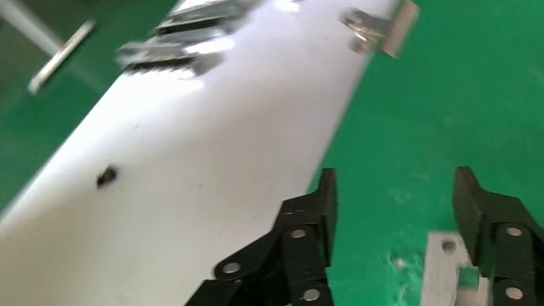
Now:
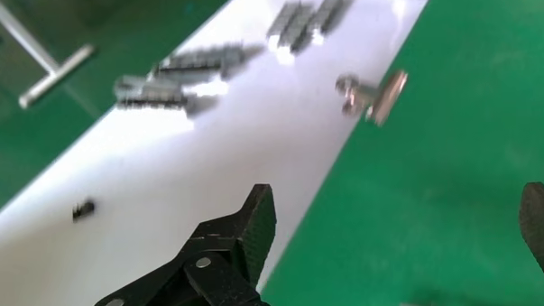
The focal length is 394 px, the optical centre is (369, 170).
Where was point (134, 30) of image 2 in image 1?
[130, 1]
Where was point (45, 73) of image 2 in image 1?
[49, 55]
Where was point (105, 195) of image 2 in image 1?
[125, 161]
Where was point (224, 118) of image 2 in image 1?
[231, 74]
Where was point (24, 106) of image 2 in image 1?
[35, 89]
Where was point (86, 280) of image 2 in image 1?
[119, 242]
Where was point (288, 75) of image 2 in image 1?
[291, 23]
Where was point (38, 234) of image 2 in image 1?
[67, 203]
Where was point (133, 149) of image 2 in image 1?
[145, 113]
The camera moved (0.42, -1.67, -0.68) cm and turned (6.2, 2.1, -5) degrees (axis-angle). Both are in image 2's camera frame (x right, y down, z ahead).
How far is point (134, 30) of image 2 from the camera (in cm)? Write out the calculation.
In image 1: (130, 1)
Lens distortion: small
Corrected for the turn = (130, 1) rotated by (-6.2, -2.1, 5) degrees = (134, 26)
Parallax in y = 26 - 30 = -4 px, too small to triangulate
Estimated depth: about 208.7 cm
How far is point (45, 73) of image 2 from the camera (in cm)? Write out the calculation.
In image 1: (49, 55)
Lens distortion: small
Corrected for the turn = (49, 55) rotated by (-6.2, -2.1, 5) degrees = (44, 69)
Parallax in y = 69 - 73 = -4 px, too small to triangulate
Estimated depth: about 195.3 cm
